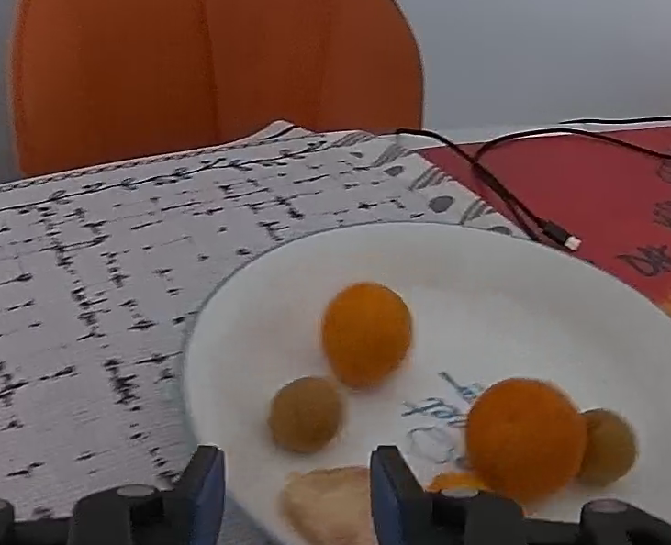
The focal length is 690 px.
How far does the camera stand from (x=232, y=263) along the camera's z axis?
1.132 feet

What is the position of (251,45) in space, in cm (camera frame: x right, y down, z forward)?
(-9.2, -25.8, 74.1)

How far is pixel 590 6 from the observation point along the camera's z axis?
0.880 metres

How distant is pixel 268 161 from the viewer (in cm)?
46.1

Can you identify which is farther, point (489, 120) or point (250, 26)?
point (489, 120)

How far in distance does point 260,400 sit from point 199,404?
0.035 meters

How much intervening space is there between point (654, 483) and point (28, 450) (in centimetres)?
23.0

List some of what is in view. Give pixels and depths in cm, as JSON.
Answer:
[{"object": "small olive-brown fruit", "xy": [609, 446], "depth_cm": 22.6}]

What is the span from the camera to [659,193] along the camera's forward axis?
0.520 meters

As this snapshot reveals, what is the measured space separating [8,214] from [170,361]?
6.86 inches

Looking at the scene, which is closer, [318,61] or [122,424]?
[122,424]

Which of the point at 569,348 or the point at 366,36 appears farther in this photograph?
the point at 366,36

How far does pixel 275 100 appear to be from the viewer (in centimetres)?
76.6

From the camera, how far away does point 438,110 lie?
1.228m

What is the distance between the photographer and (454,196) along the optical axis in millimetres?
424

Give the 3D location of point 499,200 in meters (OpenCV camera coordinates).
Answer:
(0.110, -0.048, 0.446)

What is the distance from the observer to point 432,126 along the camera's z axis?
1246 mm
